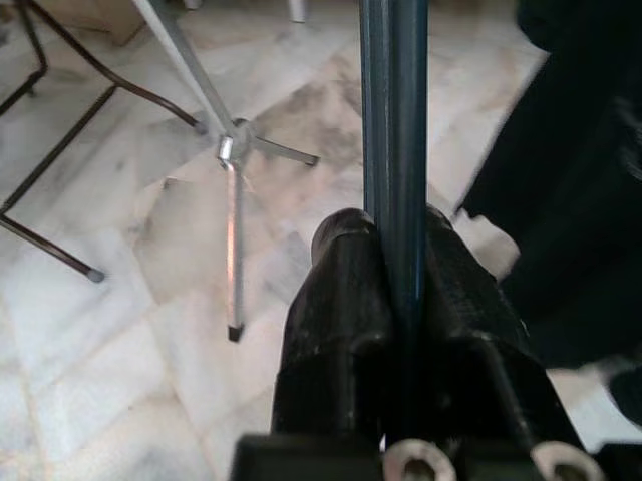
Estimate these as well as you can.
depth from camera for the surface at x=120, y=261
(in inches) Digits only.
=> 36
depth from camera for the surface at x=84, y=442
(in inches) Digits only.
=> 29
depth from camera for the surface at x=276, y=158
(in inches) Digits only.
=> 40
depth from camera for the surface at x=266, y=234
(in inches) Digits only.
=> 36
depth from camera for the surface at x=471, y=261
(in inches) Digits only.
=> 3
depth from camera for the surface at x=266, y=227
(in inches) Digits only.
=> 36
